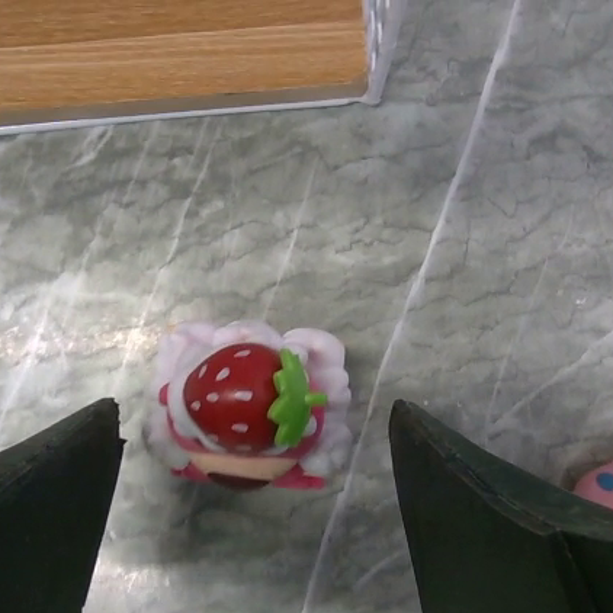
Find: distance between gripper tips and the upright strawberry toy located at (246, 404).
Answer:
Right now, the upright strawberry toy located at (246, 404) is 48 millimeters from the gripper tips.
